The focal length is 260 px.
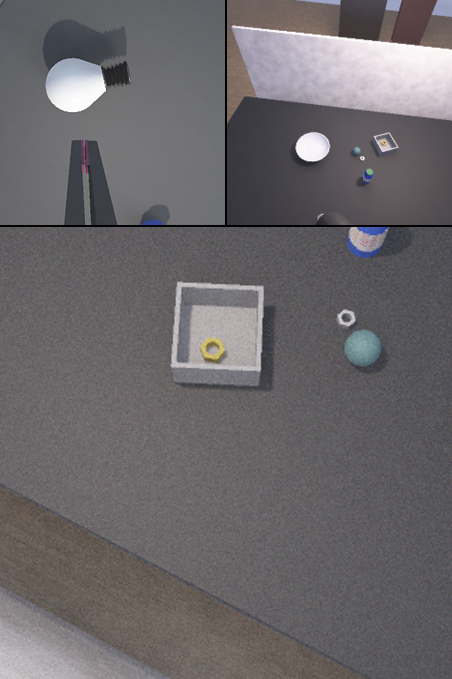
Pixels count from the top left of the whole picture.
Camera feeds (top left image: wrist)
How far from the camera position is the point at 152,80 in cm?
31.0

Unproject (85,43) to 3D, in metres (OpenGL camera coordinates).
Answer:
(-0.029, 0.074, -0.275)

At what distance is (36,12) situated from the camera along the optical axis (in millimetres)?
250

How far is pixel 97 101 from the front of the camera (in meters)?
0.317

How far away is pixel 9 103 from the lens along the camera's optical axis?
0.993 feet

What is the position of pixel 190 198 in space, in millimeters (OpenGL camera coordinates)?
(120, -134, -434)

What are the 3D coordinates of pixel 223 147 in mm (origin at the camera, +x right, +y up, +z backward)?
(147, -47, -381)

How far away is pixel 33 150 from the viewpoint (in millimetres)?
348

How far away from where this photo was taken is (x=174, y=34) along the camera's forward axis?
11.14 inches

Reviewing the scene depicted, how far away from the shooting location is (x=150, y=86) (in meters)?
0.314

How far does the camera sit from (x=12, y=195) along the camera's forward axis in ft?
1.289

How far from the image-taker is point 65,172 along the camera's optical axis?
1.236ft
